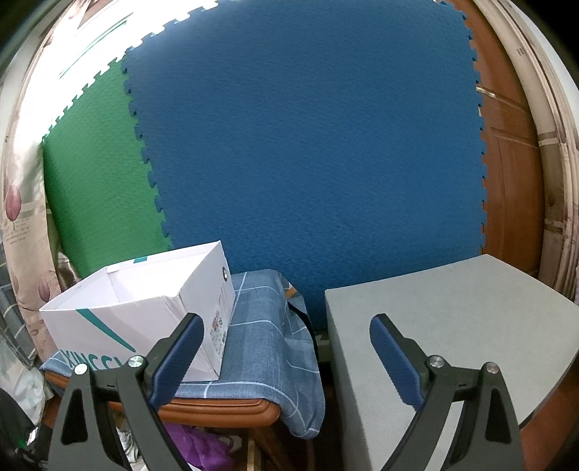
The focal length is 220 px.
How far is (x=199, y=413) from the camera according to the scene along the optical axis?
0.561 ft

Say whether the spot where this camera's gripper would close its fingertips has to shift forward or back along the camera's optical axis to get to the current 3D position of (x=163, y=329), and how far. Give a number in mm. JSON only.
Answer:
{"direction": "forward", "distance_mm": 57}

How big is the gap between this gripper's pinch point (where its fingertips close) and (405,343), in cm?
7.1

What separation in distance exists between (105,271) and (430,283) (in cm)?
68.8

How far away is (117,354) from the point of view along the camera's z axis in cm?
18.8

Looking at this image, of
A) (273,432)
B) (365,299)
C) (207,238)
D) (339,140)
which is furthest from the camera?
(207,238)

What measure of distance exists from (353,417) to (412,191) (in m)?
0.525

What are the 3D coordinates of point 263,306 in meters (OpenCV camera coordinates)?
(-0.037, 0.091, 0.360)

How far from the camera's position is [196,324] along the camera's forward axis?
0.102 metres

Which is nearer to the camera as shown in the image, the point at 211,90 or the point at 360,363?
the point at 360,363

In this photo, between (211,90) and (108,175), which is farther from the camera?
(108,175)

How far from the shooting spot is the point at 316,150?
482mm

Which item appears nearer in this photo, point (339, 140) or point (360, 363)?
point (360, 363)

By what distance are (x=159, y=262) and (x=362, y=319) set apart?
0.385m

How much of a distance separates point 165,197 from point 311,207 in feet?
1.289

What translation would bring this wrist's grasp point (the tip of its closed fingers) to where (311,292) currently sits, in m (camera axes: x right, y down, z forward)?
(0.067, 0.077, 0.467)

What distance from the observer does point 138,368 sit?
0.060 metres

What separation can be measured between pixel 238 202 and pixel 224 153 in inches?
5.05

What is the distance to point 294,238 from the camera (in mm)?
553

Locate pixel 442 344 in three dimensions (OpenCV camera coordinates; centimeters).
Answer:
(20.8, 12.3, 22.2)

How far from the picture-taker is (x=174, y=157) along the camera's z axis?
0.494 m

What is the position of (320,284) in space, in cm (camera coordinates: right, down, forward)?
(9.3, 8.9, 58.7)

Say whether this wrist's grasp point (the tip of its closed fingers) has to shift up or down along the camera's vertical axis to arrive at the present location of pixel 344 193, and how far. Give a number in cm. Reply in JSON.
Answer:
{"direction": "up", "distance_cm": 17.6}

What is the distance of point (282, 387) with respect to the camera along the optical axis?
211 millimetres

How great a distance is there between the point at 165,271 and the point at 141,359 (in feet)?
1.233

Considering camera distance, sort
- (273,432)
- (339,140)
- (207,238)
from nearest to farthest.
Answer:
(273,432) < (339,140) < (207,238)

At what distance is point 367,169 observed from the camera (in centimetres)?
48.9
